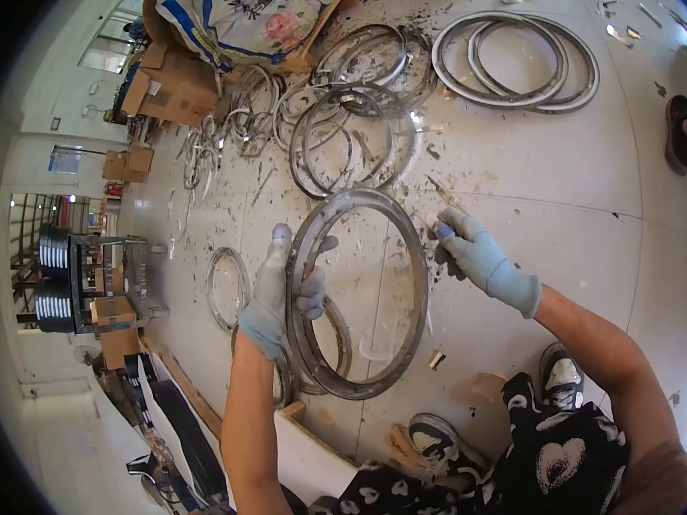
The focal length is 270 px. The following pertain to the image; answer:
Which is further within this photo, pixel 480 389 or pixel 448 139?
pixel 448 139

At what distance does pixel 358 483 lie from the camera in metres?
0.392

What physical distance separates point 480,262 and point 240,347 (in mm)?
294

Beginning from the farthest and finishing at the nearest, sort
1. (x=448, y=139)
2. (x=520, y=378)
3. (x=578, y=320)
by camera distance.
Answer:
(x=448, y=139)
(x=520, y=378)
(x=578, y=320)

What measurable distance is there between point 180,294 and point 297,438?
3.993 feet

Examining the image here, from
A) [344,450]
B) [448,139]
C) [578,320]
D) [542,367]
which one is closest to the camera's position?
[578,320]

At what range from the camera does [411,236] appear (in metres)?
0.513

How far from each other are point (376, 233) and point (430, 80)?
0.427 metres

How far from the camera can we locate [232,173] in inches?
40.82

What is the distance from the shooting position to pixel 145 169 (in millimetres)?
2128

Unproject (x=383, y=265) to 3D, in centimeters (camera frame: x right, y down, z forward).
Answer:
(9.4, 1.9, 62.3)

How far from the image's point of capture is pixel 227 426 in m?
0.255

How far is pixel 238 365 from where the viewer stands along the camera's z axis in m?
0.279

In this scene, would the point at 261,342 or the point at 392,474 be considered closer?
the point at 261,342

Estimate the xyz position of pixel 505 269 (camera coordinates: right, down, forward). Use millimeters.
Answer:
(182, 14, 257)

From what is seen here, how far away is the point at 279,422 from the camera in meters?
0.701

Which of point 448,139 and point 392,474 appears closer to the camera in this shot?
point 392,474

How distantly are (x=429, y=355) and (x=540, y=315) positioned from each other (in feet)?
1.170

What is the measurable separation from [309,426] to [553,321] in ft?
2.772

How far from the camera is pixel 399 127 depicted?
0.598 m

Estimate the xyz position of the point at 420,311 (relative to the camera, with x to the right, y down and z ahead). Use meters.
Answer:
(0.159, 0.114, 0.529)

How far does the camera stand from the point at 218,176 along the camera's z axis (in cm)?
112.1

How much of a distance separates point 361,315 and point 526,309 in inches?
17.80
